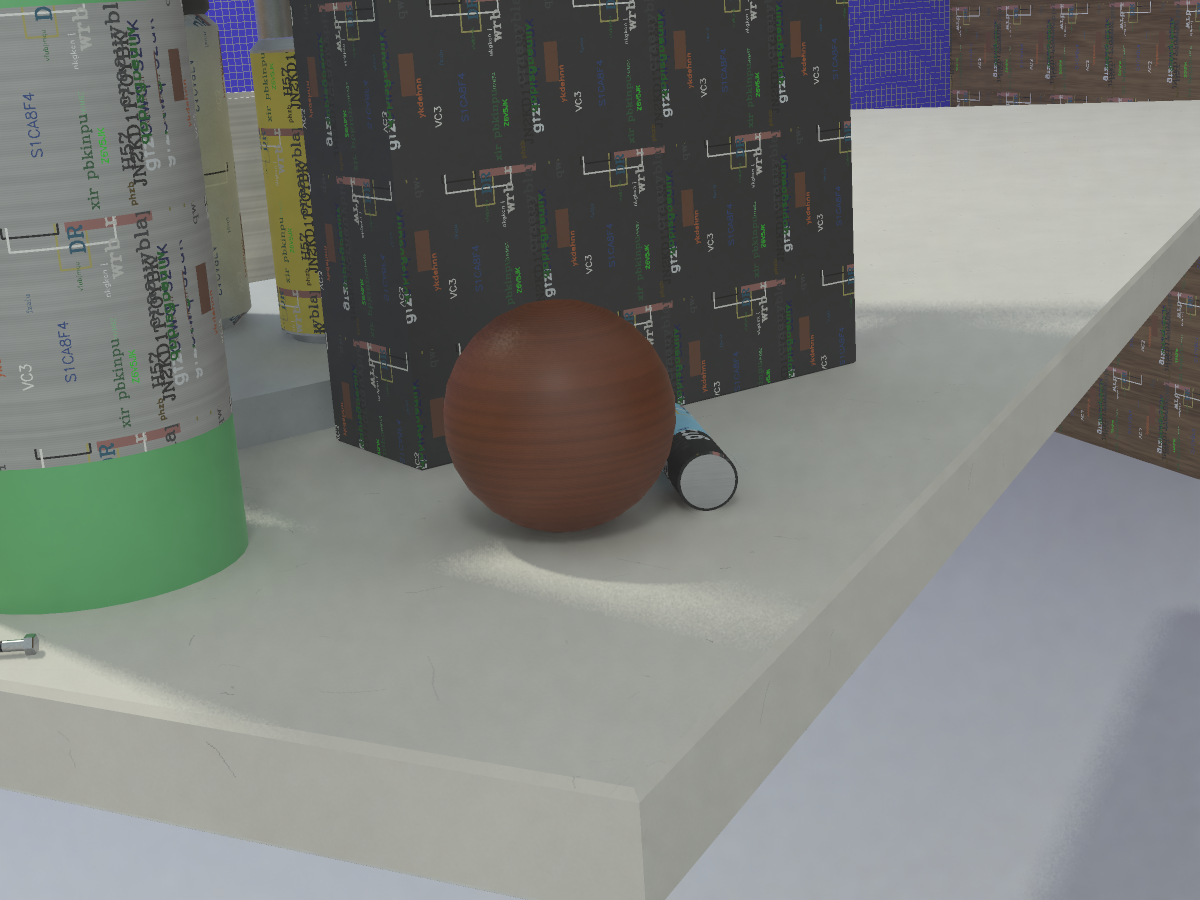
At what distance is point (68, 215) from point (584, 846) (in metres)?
0.21

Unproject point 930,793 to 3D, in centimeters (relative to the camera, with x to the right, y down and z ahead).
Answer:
(42.1, 43.8, 212.3)

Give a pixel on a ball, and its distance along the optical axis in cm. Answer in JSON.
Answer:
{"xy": [559, 415], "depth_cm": 44.5}

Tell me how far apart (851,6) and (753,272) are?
327.8 centimetres

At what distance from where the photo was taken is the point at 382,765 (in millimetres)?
350

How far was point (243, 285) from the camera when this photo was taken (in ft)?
2.40

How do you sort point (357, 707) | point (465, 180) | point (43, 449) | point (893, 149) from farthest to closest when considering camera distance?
point (893, 149), point (465, 180), point (43, 449), point (357, 707)

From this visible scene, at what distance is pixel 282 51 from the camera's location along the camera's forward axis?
650 mm

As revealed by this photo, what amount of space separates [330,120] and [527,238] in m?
0.08

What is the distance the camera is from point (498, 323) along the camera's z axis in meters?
0.46

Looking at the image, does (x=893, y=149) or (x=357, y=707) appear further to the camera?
(x=893, y=149)

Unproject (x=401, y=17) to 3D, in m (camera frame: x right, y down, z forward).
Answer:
(-0.062, -0.135, 0.520)

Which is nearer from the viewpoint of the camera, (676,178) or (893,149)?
(676,178)

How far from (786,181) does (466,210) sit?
143 mm

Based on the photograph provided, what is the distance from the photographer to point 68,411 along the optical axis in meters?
0.43

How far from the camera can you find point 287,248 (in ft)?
2.21

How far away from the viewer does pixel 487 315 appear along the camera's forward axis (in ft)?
1.83

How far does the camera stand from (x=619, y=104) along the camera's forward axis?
57.6 cm
